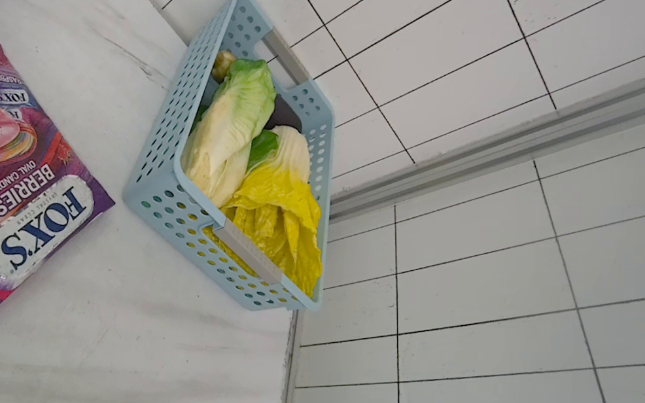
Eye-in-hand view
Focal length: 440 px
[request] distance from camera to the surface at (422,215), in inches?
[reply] 26.1 in
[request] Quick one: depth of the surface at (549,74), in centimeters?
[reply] 58.1 cm
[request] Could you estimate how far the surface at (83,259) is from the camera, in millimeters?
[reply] 312 mm
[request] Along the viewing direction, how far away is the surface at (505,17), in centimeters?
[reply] 53.7 cm
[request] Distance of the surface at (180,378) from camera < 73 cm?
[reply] Yes
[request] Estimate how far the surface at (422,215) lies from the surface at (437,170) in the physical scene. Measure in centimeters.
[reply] 5.9 cm
